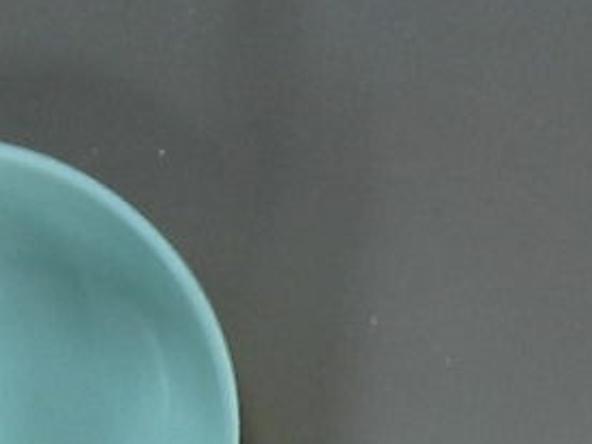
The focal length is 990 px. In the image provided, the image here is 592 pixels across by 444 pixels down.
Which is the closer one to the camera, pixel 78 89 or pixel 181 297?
pixel 181 297

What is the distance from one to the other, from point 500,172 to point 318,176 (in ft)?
0.170

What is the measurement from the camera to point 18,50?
301 mm

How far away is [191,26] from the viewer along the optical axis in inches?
11.55

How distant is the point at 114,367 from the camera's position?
29.3 centimetres

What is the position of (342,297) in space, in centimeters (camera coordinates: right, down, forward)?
(1.3, 2.2, 28.5)

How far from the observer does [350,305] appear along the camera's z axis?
0.284 meters

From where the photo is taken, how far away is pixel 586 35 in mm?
276

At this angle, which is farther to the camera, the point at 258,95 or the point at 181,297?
the point at 258,95

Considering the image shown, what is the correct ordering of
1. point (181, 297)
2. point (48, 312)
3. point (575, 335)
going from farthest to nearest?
point (48, 312), point (575, 335), point (181, 297)

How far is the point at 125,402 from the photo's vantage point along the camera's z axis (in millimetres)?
292

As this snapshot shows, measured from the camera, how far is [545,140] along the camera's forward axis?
0.909 ft

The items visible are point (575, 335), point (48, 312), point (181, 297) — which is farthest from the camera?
point (48, 312)

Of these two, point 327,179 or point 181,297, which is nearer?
point 181,297

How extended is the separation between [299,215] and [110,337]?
0.212ft

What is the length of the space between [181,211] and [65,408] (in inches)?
2.62

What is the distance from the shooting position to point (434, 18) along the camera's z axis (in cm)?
28.3

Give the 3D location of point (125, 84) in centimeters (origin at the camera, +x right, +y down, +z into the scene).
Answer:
(-4.8, -3.8, 29.6)

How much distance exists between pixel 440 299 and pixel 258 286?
5.3 cm

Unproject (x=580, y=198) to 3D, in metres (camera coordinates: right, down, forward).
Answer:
(0.080, -0.007, 0.275)

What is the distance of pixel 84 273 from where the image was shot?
0.289m

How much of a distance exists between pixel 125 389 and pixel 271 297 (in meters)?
0.050

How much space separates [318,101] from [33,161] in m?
0.083
